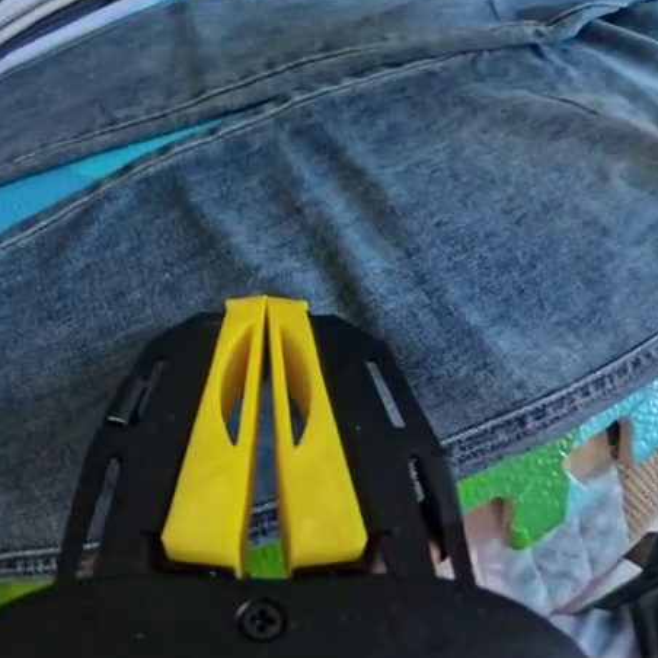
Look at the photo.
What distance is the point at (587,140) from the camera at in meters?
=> Roughly 0.232 m
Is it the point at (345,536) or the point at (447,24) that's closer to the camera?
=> The point at (345,536)
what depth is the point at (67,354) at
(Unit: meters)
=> Roughly 0.175 m
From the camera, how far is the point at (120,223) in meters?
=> Roughly 0.207 m
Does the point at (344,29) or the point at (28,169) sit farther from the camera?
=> The point at (344,29)
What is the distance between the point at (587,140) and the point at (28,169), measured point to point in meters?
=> Roughly 0.396 m
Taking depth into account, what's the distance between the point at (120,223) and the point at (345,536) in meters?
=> Roughly 0.208 m
